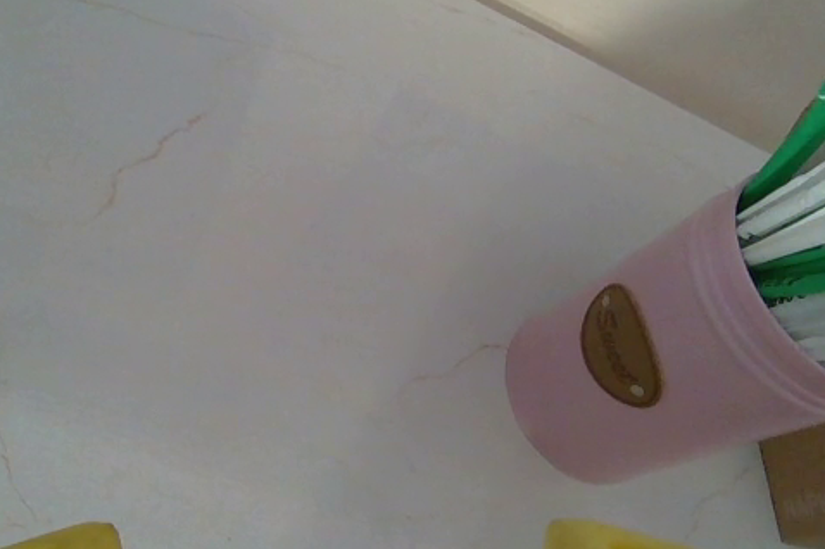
> Someone directly in front of the camera, looking back at it, wants to face the pink cup. Should they turn left or right?
left
> If the robot shifts sideways to the camera's right, does it go away from or toward the pink cup?
toward
